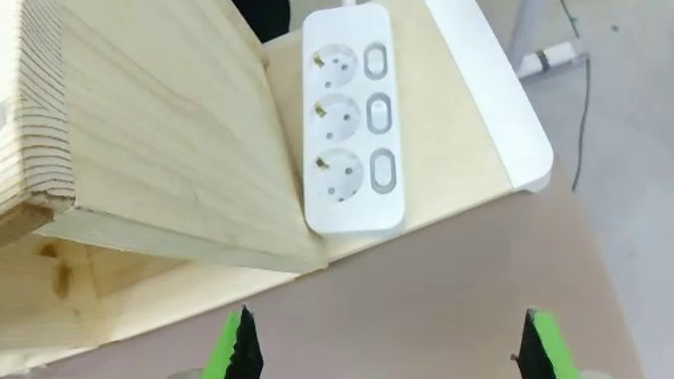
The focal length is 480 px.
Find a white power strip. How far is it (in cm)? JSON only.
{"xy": [354, 117], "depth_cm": 34.4}
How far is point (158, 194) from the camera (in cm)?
13.6
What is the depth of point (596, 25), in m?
1.405
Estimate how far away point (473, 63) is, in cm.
37.8
